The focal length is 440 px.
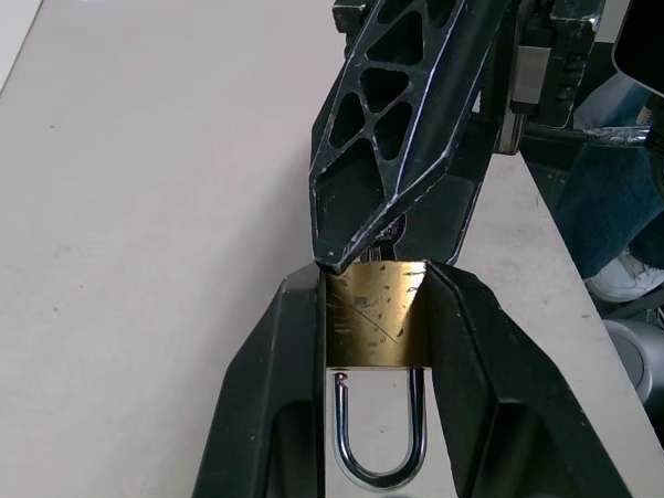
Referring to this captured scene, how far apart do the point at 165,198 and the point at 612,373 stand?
0.287 metres

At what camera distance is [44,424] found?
196 millimetres

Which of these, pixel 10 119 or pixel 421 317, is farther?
pixel 10 119

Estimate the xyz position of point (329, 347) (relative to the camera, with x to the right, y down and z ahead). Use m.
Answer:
(0.000, 0.021, 0.093)

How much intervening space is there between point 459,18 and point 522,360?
6.5cm

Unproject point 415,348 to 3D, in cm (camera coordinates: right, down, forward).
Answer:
(1.8, 2.1, 9.4)

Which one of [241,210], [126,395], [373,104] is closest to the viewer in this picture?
[373,104]

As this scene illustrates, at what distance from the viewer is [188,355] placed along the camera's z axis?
0.222m

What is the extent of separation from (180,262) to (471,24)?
0.211m

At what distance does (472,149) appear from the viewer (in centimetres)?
12.3

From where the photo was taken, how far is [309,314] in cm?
7.8

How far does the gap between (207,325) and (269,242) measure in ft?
0.210

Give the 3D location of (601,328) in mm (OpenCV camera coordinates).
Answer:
(159, 47, 253)

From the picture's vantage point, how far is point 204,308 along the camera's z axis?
0.780 ft

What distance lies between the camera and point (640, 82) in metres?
0.119

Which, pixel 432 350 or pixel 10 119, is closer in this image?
pixel 432 350

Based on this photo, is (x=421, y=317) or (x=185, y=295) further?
(x=185, y=295)

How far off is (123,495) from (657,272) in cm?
101.9

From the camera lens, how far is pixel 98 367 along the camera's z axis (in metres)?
0.214

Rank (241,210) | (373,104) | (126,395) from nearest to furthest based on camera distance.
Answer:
(373,104), (126,395), (241,210)

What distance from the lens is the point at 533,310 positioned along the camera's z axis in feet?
0.851

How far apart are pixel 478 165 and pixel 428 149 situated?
0.051 m

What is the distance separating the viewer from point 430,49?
0.271 feet
